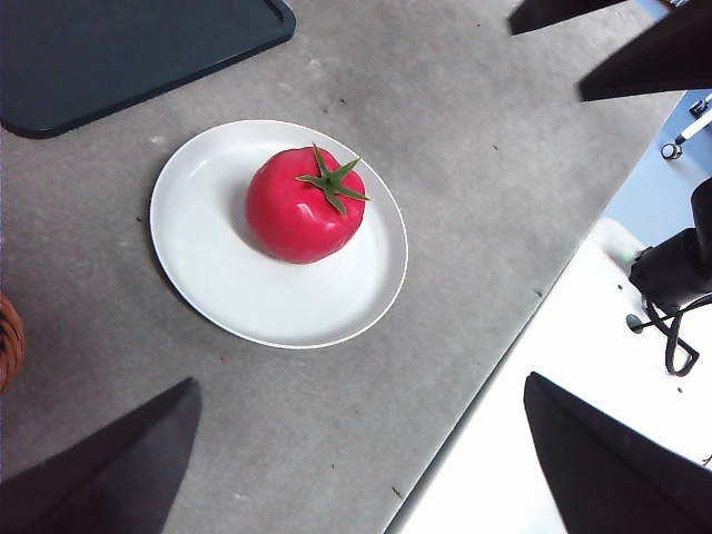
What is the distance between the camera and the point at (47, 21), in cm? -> 37.6
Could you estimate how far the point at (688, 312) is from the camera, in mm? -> 523
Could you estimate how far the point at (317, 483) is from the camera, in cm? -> 31.3
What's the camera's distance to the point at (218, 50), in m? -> 0.427
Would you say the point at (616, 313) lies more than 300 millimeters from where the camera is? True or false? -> True
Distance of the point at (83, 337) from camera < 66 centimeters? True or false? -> True
